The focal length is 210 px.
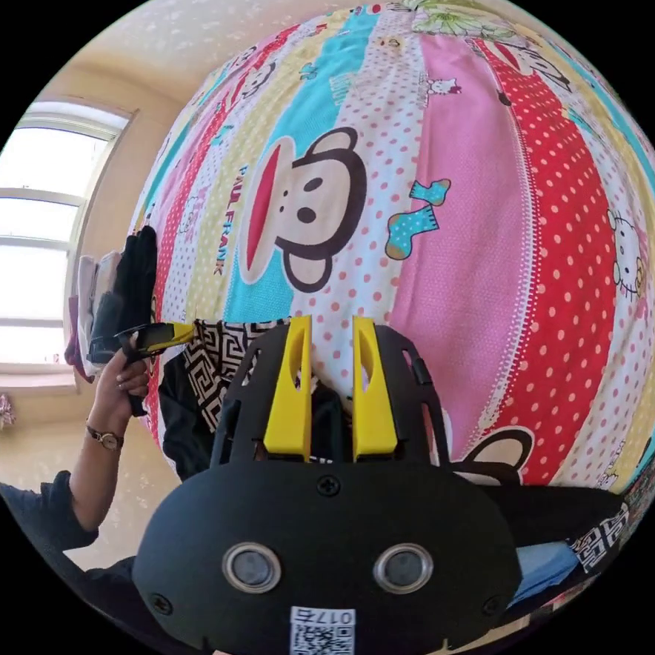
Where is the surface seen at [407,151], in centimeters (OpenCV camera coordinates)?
(7.7, -16.7, 14.6)

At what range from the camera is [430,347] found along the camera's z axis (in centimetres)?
15.1

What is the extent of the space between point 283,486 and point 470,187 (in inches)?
8.67

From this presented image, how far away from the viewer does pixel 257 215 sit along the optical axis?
0.743ft

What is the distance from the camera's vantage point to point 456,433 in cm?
13.9

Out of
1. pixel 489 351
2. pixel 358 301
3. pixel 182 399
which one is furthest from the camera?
pixel 182 399

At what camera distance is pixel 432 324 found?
15.0cm

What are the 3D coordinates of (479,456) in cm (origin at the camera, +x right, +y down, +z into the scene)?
(12.7, 10.8, 12.7)

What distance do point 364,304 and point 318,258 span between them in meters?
0.065

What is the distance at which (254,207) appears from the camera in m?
0.229

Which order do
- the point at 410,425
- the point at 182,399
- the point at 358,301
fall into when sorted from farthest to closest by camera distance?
the point at 182,399, the point at 358,301, the point at 410,425

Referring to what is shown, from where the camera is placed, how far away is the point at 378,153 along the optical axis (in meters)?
0.159

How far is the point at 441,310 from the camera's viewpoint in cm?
14.6

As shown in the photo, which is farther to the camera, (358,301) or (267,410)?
(358,301)

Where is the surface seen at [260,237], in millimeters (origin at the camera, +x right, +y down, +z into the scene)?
(-80, -106, 225)

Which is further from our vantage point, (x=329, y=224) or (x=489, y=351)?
(x=329, y=224)

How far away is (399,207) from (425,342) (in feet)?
0.381

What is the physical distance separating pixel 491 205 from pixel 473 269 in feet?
0.196

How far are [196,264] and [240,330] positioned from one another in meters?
0.159

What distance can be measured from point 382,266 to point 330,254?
53 mm

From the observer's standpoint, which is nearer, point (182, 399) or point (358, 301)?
point (358, 301)

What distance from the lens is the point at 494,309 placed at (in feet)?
0.409

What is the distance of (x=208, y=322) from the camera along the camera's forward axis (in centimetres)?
26.0
